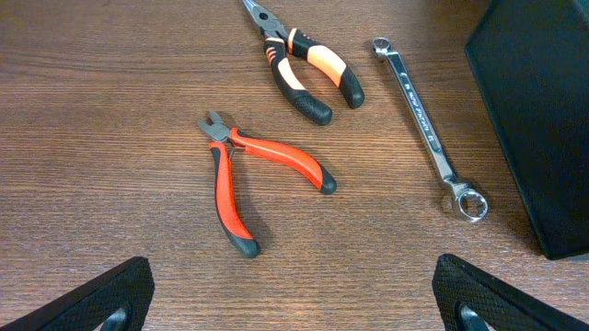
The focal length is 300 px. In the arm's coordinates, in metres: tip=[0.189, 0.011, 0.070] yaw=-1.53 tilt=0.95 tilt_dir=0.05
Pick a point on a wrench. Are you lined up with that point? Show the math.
Wrench: at (422, 117)
Going straight down, the gripper lands at: (295, 295)
Error right in the image ≈ 0.091 m
Error up in the image ≈ 0.117 m
Image right, in the arm's axes = (cos(yaw), sin(yaw)) = (cos(-1.53), sin(-1.53)) = (0.041, -0.999)
Image up, in the arm's axes = (-sin(yaw), cos(yaw)) = (0.999, 0.041)
Move = error right * image right + error up * image up = 0.091 * (0.041, -0.999) + 0.117 * (0.999, 0.041) = (0.121, -0.086) m
Goal = tip + move = (0.189, 0.011) + (0.121, -0.086) = (0.310, -0.075) m
Length of the move = sqrt(0.121^2 + (-0.086)^2) = 0.148 m
Lined up (within 0.02 m)? 0.148 >= 0.02, so no
